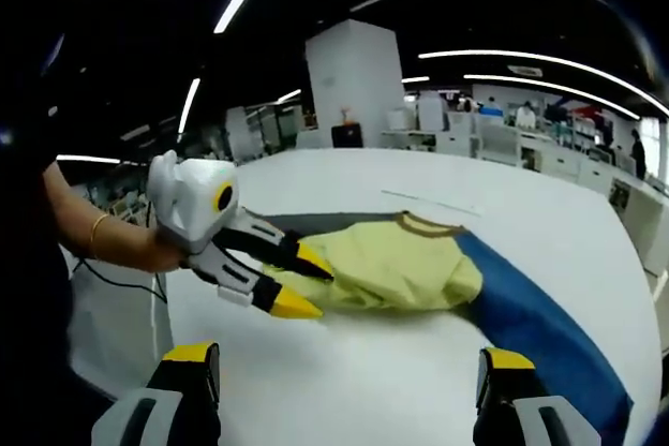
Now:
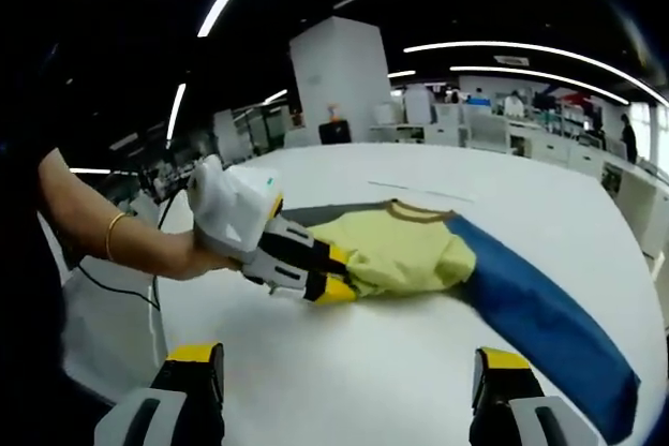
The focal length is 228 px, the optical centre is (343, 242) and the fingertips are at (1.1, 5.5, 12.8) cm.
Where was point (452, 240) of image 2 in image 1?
[462, 260]
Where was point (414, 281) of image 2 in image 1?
[422, 301]
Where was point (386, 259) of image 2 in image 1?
[395, 275]
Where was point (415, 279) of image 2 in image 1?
[423, 299]
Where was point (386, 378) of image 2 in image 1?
[389, 391]
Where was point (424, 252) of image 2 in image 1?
[432, 269]
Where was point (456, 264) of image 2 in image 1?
[463, 285]
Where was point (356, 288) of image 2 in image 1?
[361, 300]
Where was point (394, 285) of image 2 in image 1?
[401, 302]
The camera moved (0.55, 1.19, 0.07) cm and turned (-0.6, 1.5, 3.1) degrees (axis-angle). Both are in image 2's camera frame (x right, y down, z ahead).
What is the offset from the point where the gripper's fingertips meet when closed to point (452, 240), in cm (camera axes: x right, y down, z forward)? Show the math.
In image 1: (462, 260)
Lens distortion: small
Without the rotation = (462, 260) rotated by (0.6, -1.5, -3.1) degrees = (455, 251)
Shift in y = 251 - 240 = 11 px
Pixels from centre = 251 - 242 = 9 px
Depth = (focal length * move down - pixels from centre * move ahead) / shift = (228 * 1.19 - 9 * 0.07) / 11 = (271.32 - 0.63) / 11 = 270.69 / 11 = 24.6 cm
Right of the camera ≈ 12.8 cm
Down from the camera ≈ -0.2 cm
Offset = (right, down, depth) - fingertips = (12.8, -0.2, 24.6) - (1.1, 5.5, 12.8) = (11.7, -5.7, 11.8) cm
Is that point where the fingertips would close? no
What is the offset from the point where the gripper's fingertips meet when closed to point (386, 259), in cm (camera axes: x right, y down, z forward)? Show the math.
In image 1: (395, 275)
Lens distortion: small
Without the rotation = (395, 275) rotated by (0.6, -1.5, -3.1) degrees = (390, 270)
Shift in y = 270 - 259 = 11 px
Pixels from centre = 270 - 242 = 28 px
Depth = (focal length * move down - pixels from centre * move ahead) / shift = (228 * 1.19 - 28 * 0.07) / 11 = (271.32 - 1.96) / 11 = 269.36 / 11 = 24.5 cm
Right of the camera = (x - centre x) * depth / focal length = (386 - 343) * 24.5 / 228 = 4.6 cm
Down from the camera = (y - centre y) * depth / focal length = (259 - 242) * 24.5 / 228 = 1.8 cm
Offset = (right, down, depth) - fingertips = (4.6, 1.8, 24.5) - (1.1, 5.5, 12.8) = (3.5, -3.7, 11.7) cm
Is that point where the fingertips would close? no
